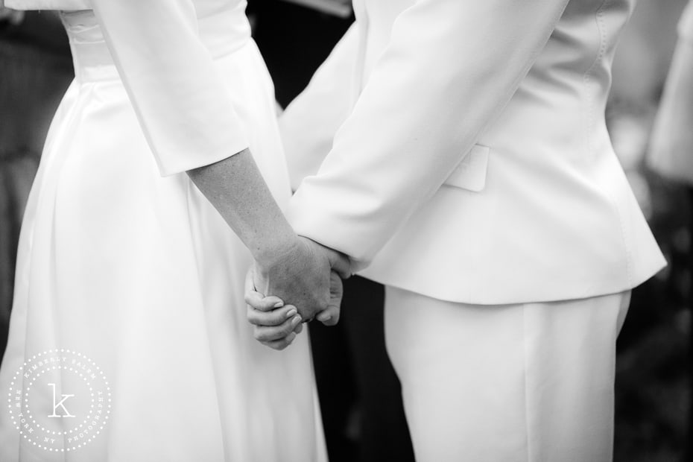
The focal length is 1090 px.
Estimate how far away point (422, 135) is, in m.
1.55
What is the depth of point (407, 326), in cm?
171.0
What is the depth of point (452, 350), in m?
1.64
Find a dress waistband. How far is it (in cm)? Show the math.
Pixel: (102, 62)
Opposite edges: (71, 47), (250, 30)
Size in the image = √((250 − 71)² + (47 − 30)²) = 180 px
True size ≈ 26.0 cm
Distance = focal length × true size ÷ size in the image = 1090 × 26.0 ÷ 180 = 157.4 cm
